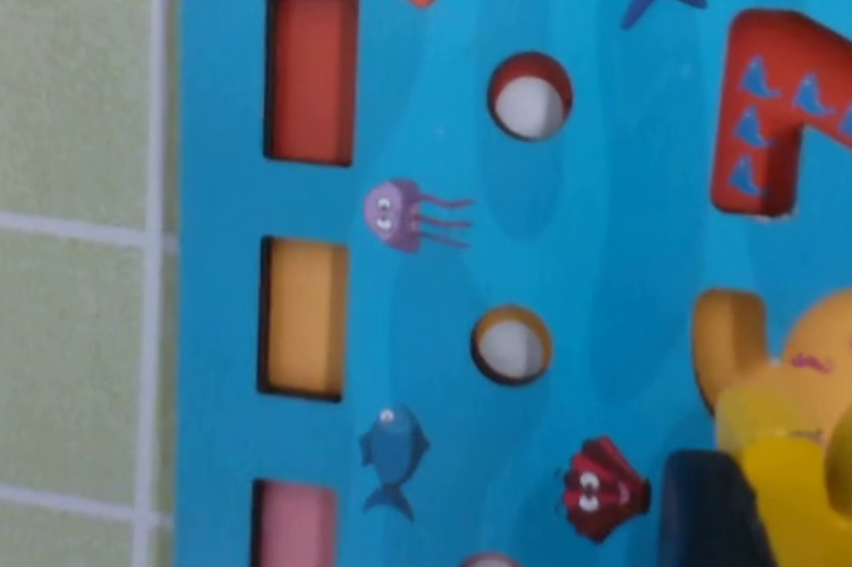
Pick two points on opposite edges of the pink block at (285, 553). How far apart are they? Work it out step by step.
Physical size ≈ 1.4 cm
Edges: (258, 552), (335, 556)
Size in the image = √((335 − 258)² + (556 − 552)²) = 77 px
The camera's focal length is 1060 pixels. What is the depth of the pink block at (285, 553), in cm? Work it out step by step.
Distance = focal length × physical size ÷ size in the image = 1060 × 1.4 ÷ 77 = 19.3 cm
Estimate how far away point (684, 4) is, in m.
0.146
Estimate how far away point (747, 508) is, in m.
0.099
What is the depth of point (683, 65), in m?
0.148
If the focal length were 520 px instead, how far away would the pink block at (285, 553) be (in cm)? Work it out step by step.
Distance = focal length × physical size ÷ size in the image = 520 × 1.4 ÷ 77 = 9.5 cm
